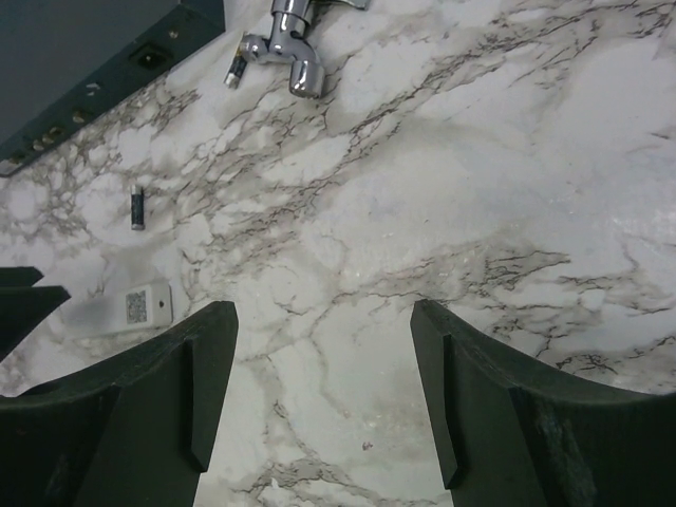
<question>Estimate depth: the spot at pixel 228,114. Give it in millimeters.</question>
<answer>Roughly 330 mm.</answer>
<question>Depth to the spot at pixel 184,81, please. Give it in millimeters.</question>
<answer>I'd estimate 364 mm.</answer>
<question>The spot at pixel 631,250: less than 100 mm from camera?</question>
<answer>No.</answer>
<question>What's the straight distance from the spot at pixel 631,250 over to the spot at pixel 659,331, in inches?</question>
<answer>Around 1.4 in.</answer>
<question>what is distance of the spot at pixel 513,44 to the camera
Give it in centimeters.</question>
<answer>Somewhere near 21.5 cm.</answer>
